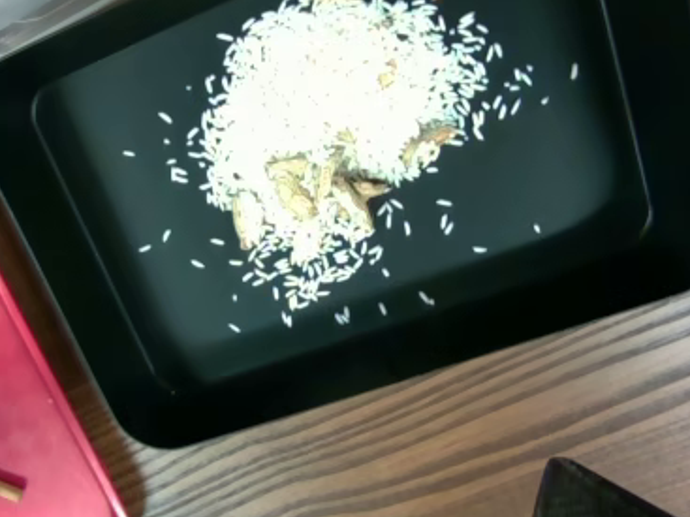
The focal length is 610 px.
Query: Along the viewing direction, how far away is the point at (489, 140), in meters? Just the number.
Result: 0.282
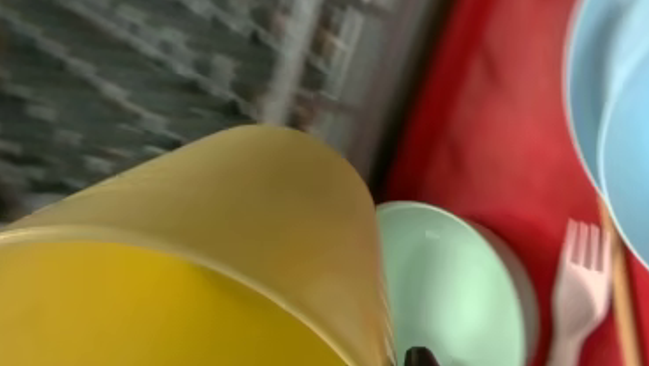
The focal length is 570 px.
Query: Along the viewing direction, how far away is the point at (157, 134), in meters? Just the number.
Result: 0.486
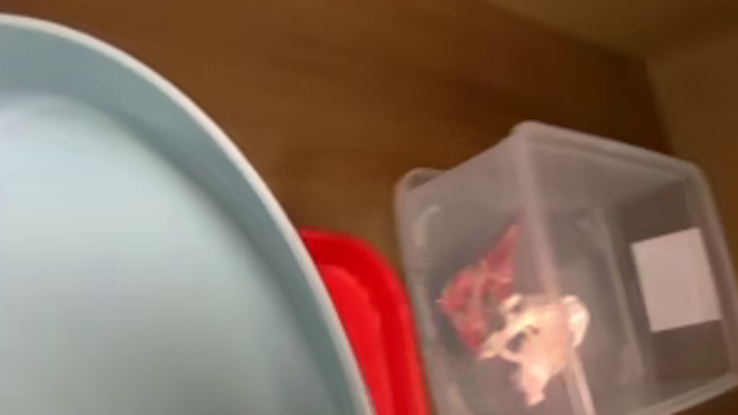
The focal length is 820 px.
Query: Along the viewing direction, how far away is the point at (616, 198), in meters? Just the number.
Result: 0.680
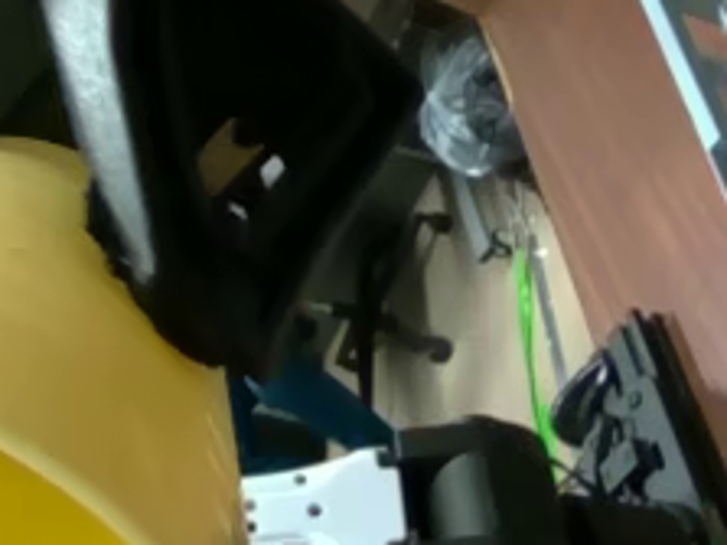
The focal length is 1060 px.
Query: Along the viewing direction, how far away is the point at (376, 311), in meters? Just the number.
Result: 2.895
